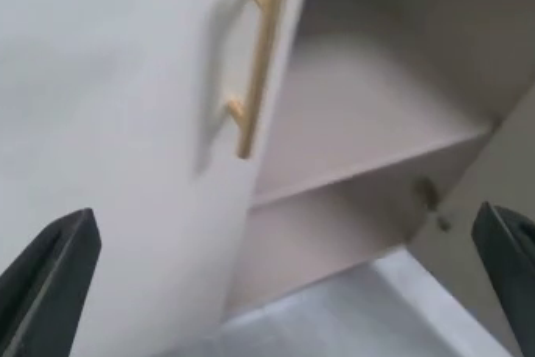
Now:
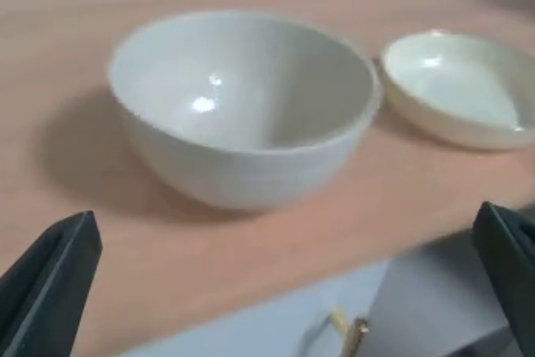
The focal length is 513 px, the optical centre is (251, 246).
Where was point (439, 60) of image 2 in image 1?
out of view
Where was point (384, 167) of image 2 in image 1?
out of view
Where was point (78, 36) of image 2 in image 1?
out of view
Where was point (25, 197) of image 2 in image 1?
out of view
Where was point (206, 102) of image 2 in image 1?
out of view
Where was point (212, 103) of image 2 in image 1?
out of view
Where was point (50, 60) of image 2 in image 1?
out of view
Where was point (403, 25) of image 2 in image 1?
out of view
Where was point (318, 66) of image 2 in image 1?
out of view
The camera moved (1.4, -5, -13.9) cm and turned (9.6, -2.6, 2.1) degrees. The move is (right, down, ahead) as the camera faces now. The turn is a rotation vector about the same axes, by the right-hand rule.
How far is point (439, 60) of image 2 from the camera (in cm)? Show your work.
In image 1: out of view, so can't triangulate
Depth ≈ 44.5 cm
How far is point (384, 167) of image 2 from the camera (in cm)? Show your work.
In image 1: out of view, so can't triangulate
Depth ≈ 35.5 cm
